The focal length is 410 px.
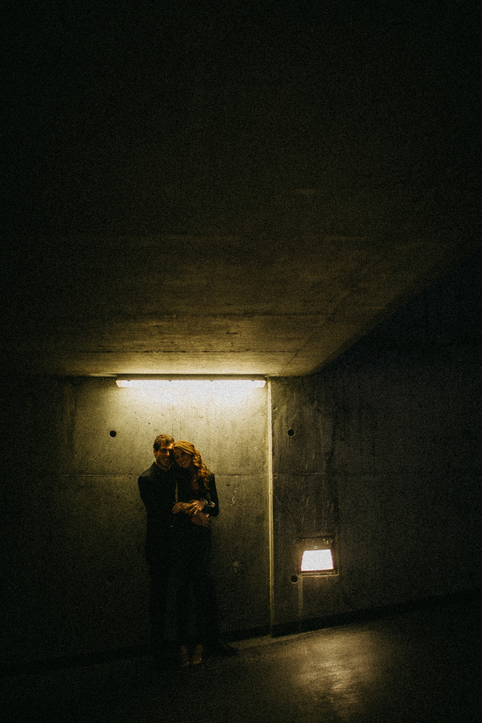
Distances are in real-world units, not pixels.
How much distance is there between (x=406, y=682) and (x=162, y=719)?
7.62 feet

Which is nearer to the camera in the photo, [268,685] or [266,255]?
[266,255]

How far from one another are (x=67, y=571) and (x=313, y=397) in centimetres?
411

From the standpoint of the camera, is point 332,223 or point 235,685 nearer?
point 332,223

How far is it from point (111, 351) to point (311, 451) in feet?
10.4

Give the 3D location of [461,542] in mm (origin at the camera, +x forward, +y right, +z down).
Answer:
(6172, 3278, 2703)

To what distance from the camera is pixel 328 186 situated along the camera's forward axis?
192 centimetres

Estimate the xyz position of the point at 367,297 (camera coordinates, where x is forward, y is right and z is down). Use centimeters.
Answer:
(326, 99, -51)

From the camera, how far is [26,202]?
2.00m

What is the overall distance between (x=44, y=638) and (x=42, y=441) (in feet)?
8.16

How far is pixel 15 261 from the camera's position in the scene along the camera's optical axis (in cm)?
255

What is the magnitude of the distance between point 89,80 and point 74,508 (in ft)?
17.8

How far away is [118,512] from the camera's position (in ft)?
18.7

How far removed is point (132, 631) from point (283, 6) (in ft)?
21.1

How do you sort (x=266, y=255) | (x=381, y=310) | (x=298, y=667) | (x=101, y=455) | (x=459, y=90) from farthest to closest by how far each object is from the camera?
(x=101, y=455), (x=298, y=667), (x=381, y=310), (x=266, y=255), (x=459, y=90)

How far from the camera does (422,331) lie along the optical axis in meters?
6.69

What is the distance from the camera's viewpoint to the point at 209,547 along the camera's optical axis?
202 inches

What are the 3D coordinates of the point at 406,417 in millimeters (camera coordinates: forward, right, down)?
(6332, 2524, 851)

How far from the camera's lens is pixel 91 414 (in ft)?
19.3

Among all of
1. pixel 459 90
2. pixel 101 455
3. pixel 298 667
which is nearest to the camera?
pixel 459 90

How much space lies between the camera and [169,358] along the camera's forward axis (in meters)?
5.00

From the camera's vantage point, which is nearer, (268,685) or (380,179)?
(380,179)

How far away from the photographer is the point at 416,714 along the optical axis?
3.50 metres
